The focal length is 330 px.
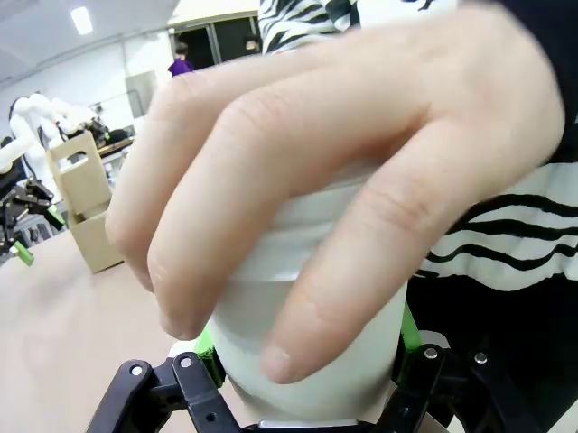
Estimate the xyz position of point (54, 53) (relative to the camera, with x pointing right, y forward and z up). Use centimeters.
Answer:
(-409.2, 412.3, 298.1)

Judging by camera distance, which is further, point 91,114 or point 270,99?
point 91,114

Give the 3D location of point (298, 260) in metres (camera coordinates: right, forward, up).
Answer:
(0.002, 0.087, -0.010)

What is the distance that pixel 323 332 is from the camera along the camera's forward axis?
0.07 metres

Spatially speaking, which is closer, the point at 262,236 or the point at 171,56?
the point at 262,236

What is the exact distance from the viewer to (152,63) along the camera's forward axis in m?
5.51

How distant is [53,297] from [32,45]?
5039 mm

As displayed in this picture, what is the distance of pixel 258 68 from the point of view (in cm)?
8.5

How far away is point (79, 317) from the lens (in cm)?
39.2

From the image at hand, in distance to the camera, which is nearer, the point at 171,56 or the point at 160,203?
the point at 160,203

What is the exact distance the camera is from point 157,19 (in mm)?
4640

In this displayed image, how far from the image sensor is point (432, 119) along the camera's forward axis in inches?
2.98

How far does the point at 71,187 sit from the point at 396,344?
0.60 meters

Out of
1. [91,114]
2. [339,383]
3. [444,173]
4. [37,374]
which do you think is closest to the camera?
[444,173]

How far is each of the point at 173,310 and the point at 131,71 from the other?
6.75 metres

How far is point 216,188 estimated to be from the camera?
7.2 centimetres

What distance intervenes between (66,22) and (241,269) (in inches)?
193.64

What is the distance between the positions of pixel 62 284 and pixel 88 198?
16.7 cm

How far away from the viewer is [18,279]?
0.55 meters

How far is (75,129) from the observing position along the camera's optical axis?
1.82 meters

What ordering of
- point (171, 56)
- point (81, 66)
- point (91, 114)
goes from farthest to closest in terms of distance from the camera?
1. point (171, 56)
2. point (81, 66)
3. point (91, 114)

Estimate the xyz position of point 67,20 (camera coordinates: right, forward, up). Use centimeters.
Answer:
(-289.1, 296.7, 266.2)
